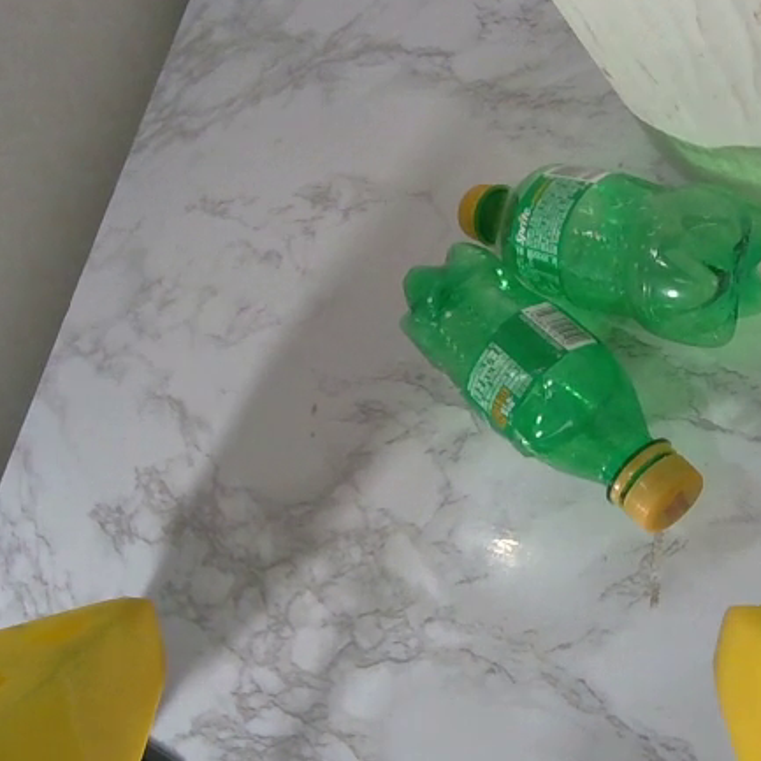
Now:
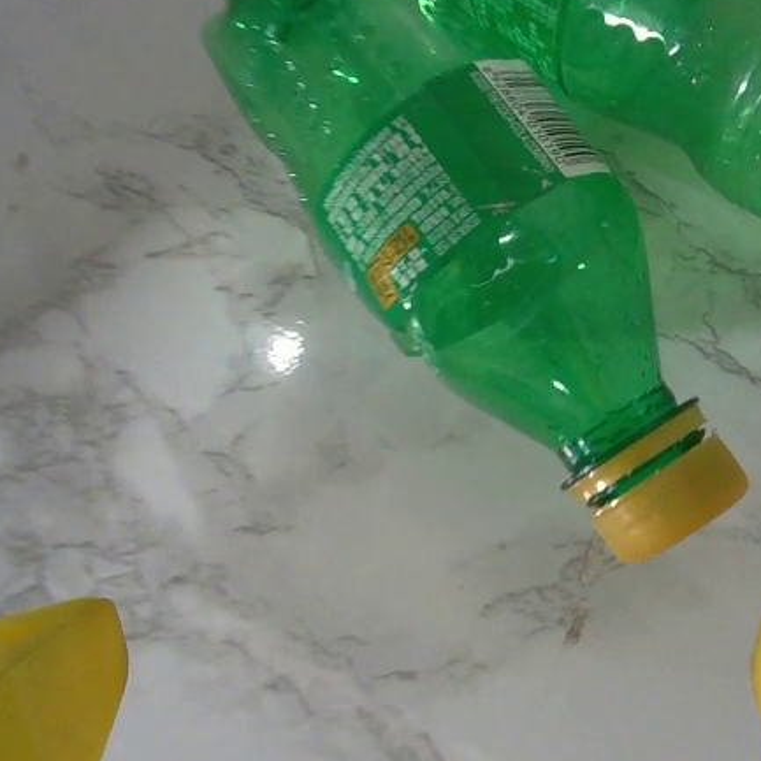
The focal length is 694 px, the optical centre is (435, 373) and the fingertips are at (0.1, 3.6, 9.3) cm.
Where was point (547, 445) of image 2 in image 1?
[600, 482]
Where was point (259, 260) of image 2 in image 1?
[446, 431]
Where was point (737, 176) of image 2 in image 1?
[662, 329]
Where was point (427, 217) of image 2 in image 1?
[511, 382]
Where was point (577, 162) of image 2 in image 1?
[574, 342]
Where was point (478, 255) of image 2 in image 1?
[536, 394]
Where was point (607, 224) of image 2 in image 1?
[596, 366]
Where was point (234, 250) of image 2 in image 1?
[432, 429]
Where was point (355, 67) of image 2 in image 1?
[470, 325]
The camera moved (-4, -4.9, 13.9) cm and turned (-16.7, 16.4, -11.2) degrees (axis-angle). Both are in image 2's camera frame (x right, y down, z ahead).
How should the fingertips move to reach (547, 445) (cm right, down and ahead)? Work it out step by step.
Match in image 1: (600, 482)
Lens distortion: small
Corrected for the turn = (600, 482) rotated by (16.7, -16.4, 11.2) degrees = (394, 288)
Shift in y = 288 - 445 = -157 px
Pixels from centre = 288 - 373 = -85 px
Depth = (focal length · move down - pixels from centre · move ahead) / shift = (694 · (-4.9) - (-85) · 13.9) / (-157) = (-3400.6 - (-1181.5)) / (-157) = -2219.1 / (-157) = 14.1 cm
Right of the camera = (x - centre x) · depth / focal length = (547 - 435) · 14.1 / 694 = 2.3 cm
Down from the camera = (y - centre y) · depth / focal length = (445 - 373) · 14.1 / 694 = 1.5 cm
From the fingertips = (right, down, depth) - fingertips = (2.3, 1.5, 14.1) - (0.1, 3.6, 9.3) = (2.2, -2.1, 4.8) cm
Is that point where the fingertips would close? no
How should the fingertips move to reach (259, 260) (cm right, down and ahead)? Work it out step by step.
Match in image 1: (446, 431)
Lens distortion: small
Corrected for the turn = (446, 431) rotated by (16.7, -16.4, 11.2) degrees = (249, 205)
Shift in y = 205 - 260 = -55 px
Pixels from centre = 205 - 373 = -168 px
Depth = (focal length · move down - pixels from centre · move ahead) / shift = (694 · (-4.9) - (-168) · 13.9) / (-55) = (-3400.6 - (-2335.2)) / (-55) = -1065.4 / (-55) = 19.4 cm
Right of the camera = (x - centre x) · depth / focal length = (259 - 435) · 19.4 / 694 = -4.9 cm
Down from the camera = (y - centre y) · depth / focal length = (260 - 373) · 19.4 / 694 = -3.2 cm
From the fingertips = (right, down, depth) - fingertips = (-4.9, -3.2, 19.4) - (0.1, 3.6, 9.3) = (-5.0, -6.8, 10.1) cm
Is that point where the fingertips would close? no
